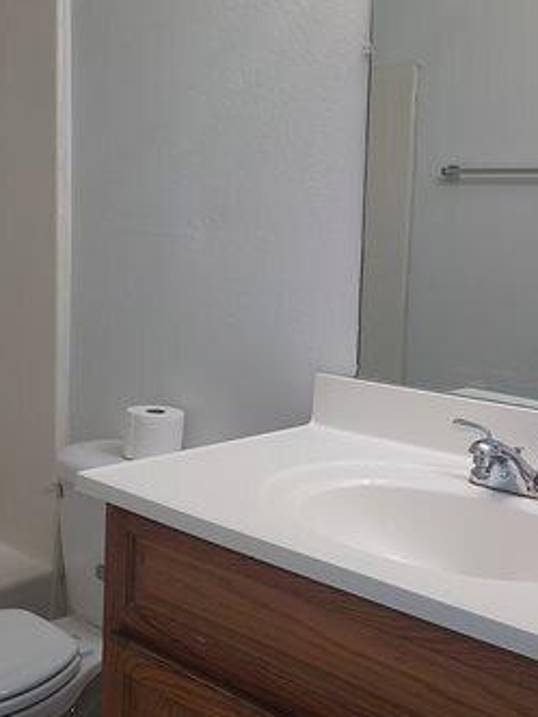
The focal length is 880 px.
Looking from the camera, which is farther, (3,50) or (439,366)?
(3,50)

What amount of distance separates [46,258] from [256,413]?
685 mm

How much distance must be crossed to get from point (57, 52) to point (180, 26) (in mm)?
376

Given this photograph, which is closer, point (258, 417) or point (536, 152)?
point (536, 152)

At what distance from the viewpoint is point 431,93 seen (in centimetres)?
137

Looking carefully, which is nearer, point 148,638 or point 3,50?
point 148,638

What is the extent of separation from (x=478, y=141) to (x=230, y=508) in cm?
69

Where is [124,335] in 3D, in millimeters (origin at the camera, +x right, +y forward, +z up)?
(-309, 1879, 49)

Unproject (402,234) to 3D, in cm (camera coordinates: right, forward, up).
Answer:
(22, 142, 20)

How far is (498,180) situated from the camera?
1319 millimetres

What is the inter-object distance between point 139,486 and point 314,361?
1.69ft

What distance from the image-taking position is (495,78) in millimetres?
1301

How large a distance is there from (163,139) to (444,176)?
2.07 feet

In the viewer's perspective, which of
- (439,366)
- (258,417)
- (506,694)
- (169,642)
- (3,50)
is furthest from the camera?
(3,50)

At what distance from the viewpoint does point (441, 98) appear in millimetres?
1361

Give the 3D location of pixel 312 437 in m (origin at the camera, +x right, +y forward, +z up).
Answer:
(0.07, 1.43, -0.13)

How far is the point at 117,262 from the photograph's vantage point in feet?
6.15

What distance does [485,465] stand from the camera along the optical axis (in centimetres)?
119

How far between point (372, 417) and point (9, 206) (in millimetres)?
1119

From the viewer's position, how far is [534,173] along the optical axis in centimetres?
127

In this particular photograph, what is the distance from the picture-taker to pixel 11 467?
216cm

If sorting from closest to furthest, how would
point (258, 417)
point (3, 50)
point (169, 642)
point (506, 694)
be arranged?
point (506, 694) → point (169, 642) → point (258, 417) → point (3, 50)

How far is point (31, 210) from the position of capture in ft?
6.66
